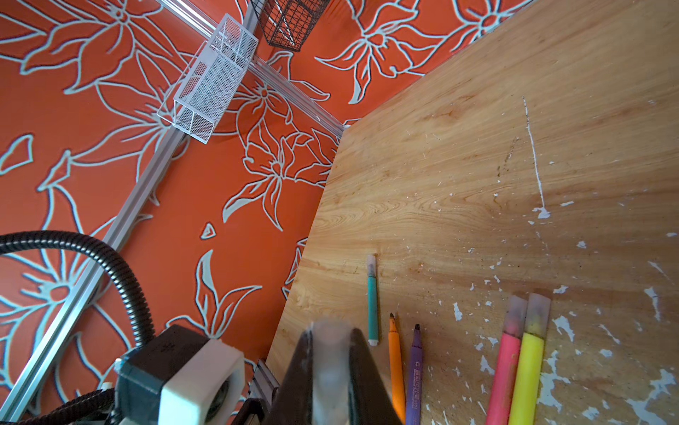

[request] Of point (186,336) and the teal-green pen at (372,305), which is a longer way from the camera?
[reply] teal-green pen at (372,305)
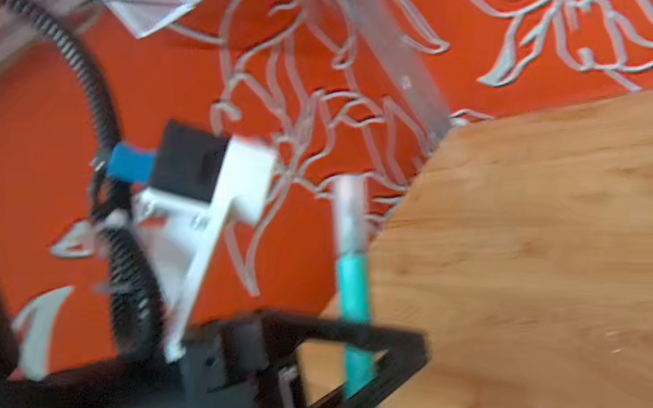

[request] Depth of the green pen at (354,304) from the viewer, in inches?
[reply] 11
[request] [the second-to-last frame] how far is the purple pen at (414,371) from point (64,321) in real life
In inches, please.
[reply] 25
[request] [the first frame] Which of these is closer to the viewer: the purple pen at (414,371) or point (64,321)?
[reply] purple pen at (414,371)
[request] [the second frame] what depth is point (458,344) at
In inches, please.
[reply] 21
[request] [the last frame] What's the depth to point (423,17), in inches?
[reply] 32
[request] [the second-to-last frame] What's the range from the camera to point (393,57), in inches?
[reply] 23
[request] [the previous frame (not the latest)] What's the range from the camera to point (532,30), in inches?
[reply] 15
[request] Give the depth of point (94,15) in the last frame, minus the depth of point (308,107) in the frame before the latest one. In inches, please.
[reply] -5
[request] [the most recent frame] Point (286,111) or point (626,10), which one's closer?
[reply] point (626,10)
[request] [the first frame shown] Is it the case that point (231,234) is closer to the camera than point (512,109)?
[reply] no
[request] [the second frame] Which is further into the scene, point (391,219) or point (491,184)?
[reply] point (391,219)
